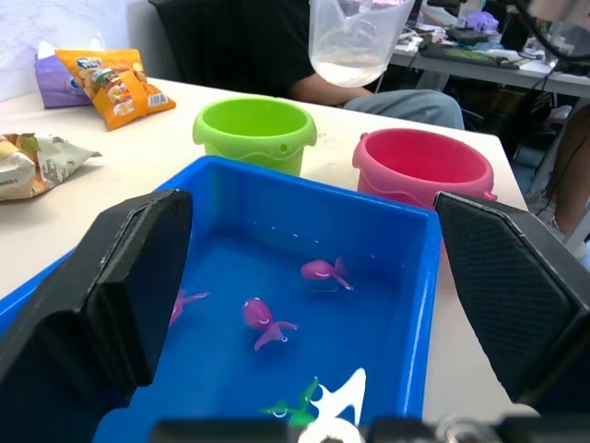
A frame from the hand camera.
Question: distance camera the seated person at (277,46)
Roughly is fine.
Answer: 88 centimetres.

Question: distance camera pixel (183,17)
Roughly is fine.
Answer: 86 centimetres.

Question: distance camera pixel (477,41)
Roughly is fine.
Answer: 119 centimetres.

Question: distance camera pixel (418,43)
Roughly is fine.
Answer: 117 centimetres.

